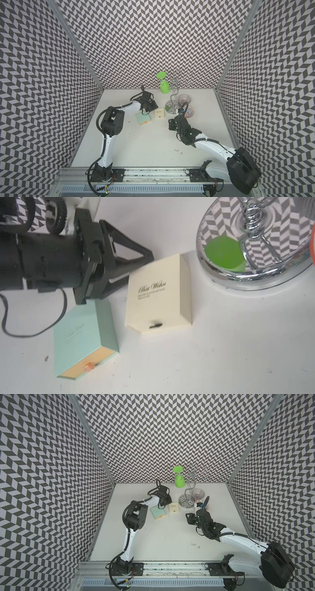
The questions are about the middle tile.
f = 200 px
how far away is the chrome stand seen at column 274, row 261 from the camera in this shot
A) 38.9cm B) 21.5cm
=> B) 21.5cm
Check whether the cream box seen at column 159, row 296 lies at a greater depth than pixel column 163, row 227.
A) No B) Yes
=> A) No
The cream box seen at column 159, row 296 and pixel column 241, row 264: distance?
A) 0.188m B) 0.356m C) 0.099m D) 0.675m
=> C) 0.099m
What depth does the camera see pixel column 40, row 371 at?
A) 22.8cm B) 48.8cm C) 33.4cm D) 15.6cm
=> C) 33.4cm
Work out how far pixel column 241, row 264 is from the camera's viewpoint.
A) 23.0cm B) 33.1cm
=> A) 23.0cm
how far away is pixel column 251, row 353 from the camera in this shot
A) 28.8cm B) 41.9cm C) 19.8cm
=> C) 19.8cm
